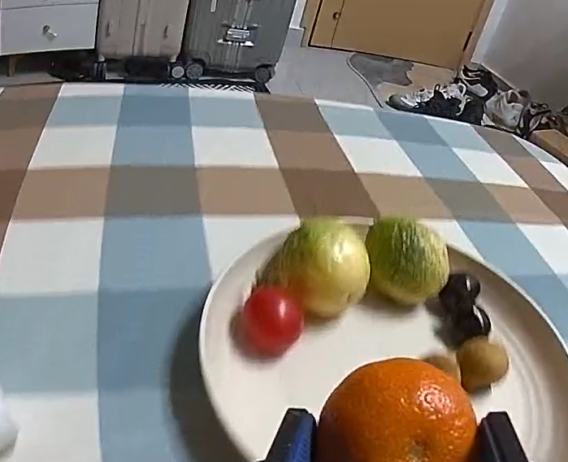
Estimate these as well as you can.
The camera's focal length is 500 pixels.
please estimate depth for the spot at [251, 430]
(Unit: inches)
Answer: 9.1
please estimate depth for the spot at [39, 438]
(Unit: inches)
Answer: 8.3
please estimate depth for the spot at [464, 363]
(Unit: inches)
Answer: 10.5
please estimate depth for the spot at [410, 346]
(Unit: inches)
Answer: 11.7
